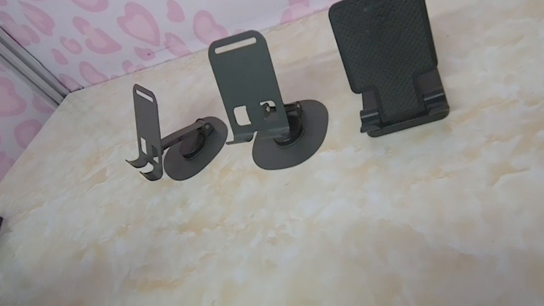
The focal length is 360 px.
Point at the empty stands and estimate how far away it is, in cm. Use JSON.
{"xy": [390, 50], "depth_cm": 26.9}
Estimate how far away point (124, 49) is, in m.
0.642
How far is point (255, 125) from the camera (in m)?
0.311
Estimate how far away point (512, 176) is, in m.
0.238
